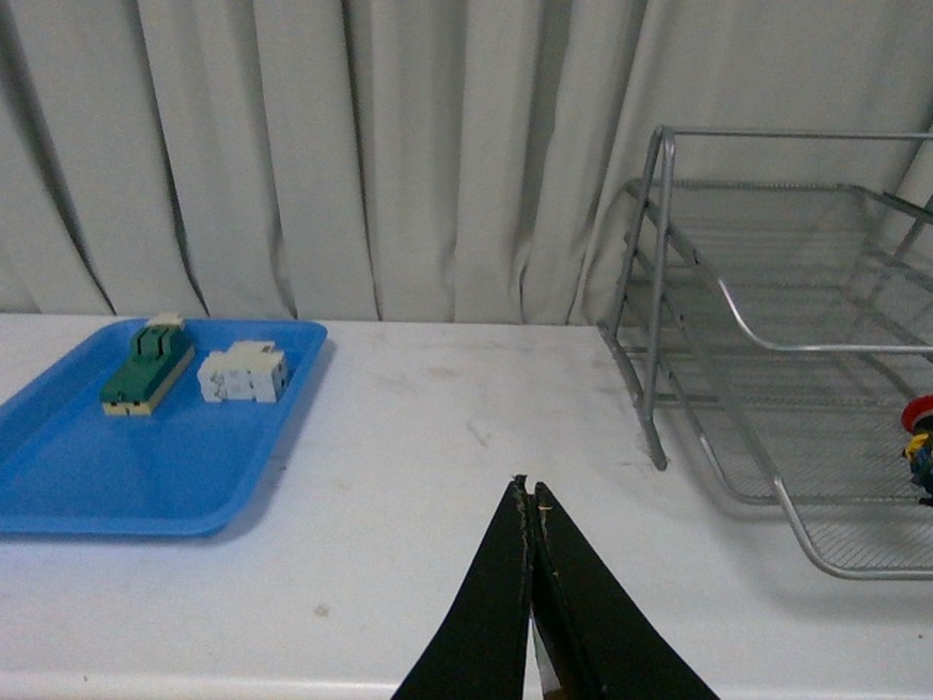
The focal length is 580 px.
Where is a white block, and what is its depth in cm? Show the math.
Pixel: (242, 374)
Endpoints: (198, 371), (287, 371)
Span in the image = 287 - 198 = 89 px
Actual span ≈ 8.4 cm
Distance = focal length × actual span / span in the image = 580 × 8.4 / 89 = 54.7 cm
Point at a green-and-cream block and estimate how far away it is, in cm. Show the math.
Pixel: (146, 374)
Endpoints: (116, 415), (181, 321)
Span in the image = √((181 - 116)² + (415 - 321)²) = 114 px
Actual span ≈ 12.3 cm
Distance = focal length × actual span / span in the image = 580 × 12.3 / 114 = 62.6 cm
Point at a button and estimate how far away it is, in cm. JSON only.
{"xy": [920, 414], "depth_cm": 38.3}
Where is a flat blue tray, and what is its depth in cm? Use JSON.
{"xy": [88, 467], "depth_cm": 49.9}
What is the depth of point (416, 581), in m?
0.40
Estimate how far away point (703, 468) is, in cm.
50.8
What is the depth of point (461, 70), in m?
0.58
